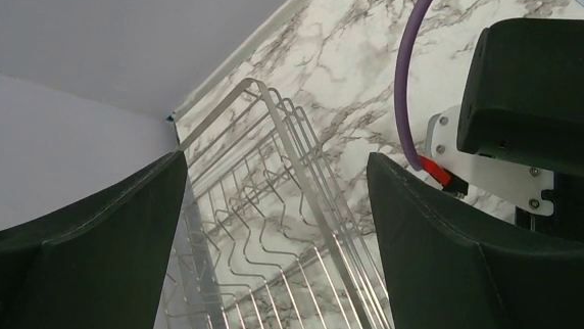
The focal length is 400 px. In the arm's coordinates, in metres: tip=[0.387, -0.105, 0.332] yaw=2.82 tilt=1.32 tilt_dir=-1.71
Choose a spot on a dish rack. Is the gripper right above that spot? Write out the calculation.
Dish rack: pixel (273, 271)
Going straight down, the gripper lands at: (473, 231)
Offset right in the image ≈ -0.248 m
Offset up in the image ≈ -0.033 m
Image right, in the arm's axes = (cos(yaw), sin(yaw)) = (cos(2.82), sin(2.82)) = (-0.949, 0.316)
Image up, in the arm's axes = (-sin(yaw), cos(yaw)) = (-0.316, -0.949)
Move = offset right × image right + offset up × image up = -0.248 × (-0.949, 0.316) + (-0.033) × (-0.316, -0.949) = (0.246, -0.047) m
Target = tip + move = (0.387, -0.105) + (0.246, -0.047) = (0.633, -0.152) m
Length of the move = √(0.246² + (-0.047)²) = 0.250 m
Lined up (within 0.02 m)? 0.250 ≥ 0.02, so no
